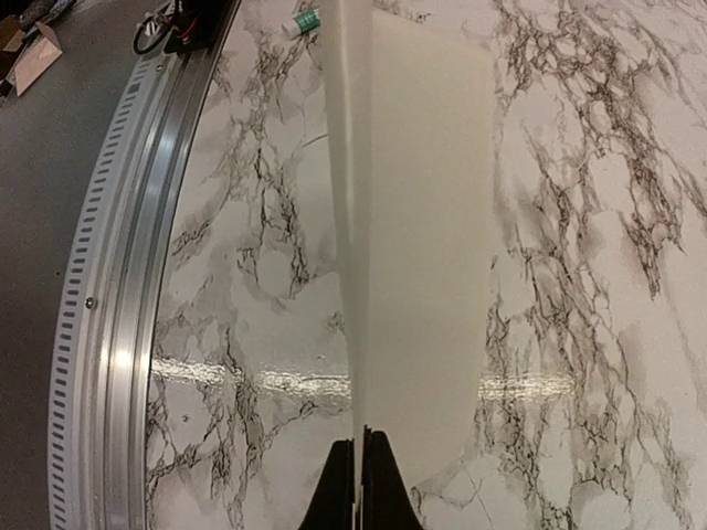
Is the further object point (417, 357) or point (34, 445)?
point (34, 445)

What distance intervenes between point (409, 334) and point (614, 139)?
0.246m

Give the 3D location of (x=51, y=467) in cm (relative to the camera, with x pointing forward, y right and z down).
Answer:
(24.9, -27.7, 19.4)

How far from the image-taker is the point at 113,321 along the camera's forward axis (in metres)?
0.282

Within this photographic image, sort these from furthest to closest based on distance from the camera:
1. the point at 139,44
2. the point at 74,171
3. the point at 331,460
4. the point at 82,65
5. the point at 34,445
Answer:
the point at 82,65 > the point at 139,44 > the point at 74,171 > the point at 34,445 > the point at 331,460

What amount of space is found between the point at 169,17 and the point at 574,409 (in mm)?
551

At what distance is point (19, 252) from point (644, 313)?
611 millimetres

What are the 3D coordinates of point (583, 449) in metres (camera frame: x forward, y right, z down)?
(0.199, 0.160, 0.125)

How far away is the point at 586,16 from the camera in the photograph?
31.0 cm

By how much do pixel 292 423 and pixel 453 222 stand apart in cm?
17.7

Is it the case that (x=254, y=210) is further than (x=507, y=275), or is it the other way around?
(x=254, y=210)

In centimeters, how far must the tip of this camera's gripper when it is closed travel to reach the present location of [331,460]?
1.4

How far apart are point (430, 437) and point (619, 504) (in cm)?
15.4

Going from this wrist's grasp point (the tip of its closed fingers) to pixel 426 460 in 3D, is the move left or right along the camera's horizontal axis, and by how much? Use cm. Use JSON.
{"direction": "right", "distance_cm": 5.1}

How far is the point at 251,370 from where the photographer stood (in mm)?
251

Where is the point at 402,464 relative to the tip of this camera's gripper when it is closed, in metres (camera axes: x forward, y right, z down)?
(0.122, 0.035, 0.075)

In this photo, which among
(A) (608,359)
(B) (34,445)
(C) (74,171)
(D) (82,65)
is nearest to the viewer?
(A) (608,359)

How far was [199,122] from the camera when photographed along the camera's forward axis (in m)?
0.329

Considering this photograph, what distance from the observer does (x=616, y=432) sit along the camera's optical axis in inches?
7.77

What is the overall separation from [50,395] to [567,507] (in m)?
0.437

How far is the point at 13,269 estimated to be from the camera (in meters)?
0.326

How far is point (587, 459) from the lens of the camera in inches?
7.72

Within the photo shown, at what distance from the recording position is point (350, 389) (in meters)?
0.232

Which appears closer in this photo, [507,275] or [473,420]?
[473,420]

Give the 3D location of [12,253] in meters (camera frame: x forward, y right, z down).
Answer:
(0.335, -0.395, -0.011)

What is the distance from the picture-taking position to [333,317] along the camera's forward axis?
0.834ft

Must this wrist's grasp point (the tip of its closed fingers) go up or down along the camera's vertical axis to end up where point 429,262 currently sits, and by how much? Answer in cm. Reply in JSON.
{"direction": "up", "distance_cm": 5.2}
